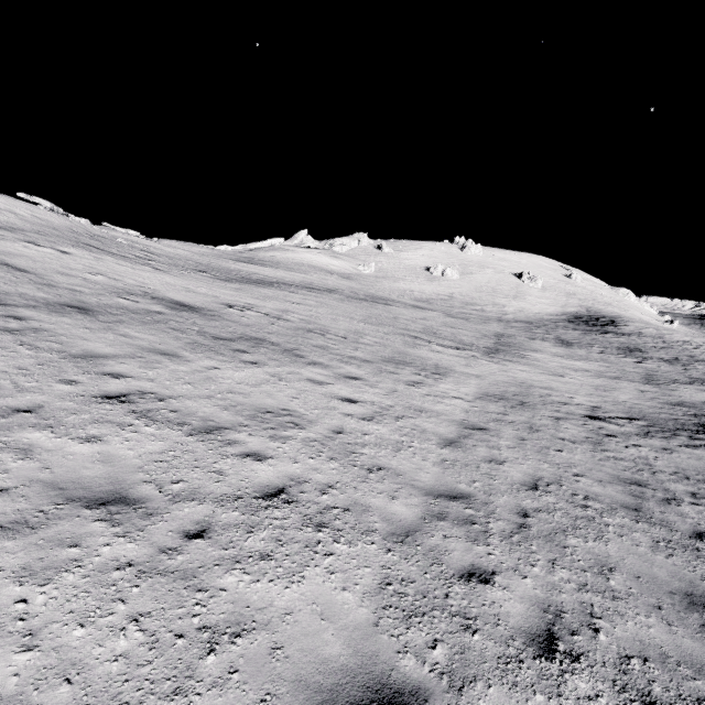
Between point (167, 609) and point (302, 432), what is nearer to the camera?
point (167, 609)

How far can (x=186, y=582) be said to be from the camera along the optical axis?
400 cm

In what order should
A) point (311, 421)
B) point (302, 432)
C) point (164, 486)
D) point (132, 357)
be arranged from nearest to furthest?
point (164, 486) < point (302, 432) < point (311, 421) < point (132, 357)

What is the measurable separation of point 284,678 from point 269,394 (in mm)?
6457

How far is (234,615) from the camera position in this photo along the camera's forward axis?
3787 mm

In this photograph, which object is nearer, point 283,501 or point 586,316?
point 283,501

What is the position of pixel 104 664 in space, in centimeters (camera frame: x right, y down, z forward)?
(-219, 275, 310)

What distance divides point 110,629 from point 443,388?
12.0 meters

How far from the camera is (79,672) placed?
3012 mm

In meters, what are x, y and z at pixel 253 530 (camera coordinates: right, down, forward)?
(-1.39, 2.51, 4.96)

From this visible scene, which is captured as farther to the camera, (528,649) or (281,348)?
(281,348)

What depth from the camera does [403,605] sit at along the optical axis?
4.39 m

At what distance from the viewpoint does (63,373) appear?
759 centimetres

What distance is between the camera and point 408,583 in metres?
4.73

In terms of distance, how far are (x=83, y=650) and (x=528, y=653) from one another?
462cm

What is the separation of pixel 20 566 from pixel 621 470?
41.0ft

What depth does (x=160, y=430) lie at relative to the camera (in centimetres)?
664

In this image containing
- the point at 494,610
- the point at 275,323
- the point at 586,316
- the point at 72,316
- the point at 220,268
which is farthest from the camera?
the point at 586,316

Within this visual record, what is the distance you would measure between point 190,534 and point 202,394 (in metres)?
4.22

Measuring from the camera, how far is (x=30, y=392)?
262 inches

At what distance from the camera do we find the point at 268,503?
554 cm

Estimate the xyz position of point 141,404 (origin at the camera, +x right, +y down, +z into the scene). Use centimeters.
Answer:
(-435, 108, 727)

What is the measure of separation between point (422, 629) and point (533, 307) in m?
79.7
